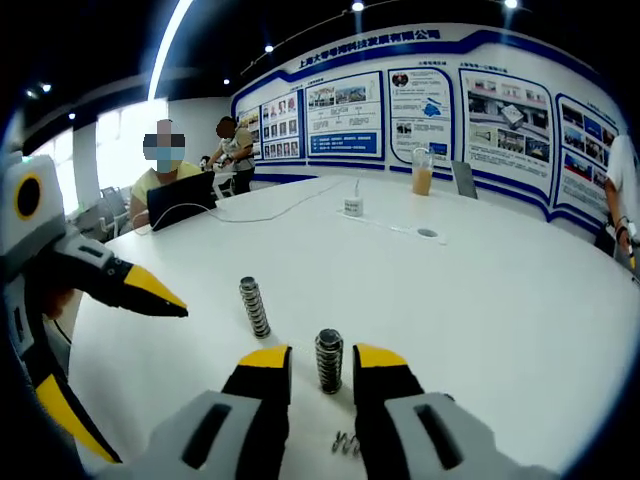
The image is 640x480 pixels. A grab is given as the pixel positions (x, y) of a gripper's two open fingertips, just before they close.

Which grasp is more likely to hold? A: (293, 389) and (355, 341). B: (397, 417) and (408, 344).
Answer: A

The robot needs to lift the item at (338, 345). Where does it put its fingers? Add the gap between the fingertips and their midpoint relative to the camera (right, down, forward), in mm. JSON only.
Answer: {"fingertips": [[298, 366], [359, 365]], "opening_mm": 37, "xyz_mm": [3, 74, 115]}

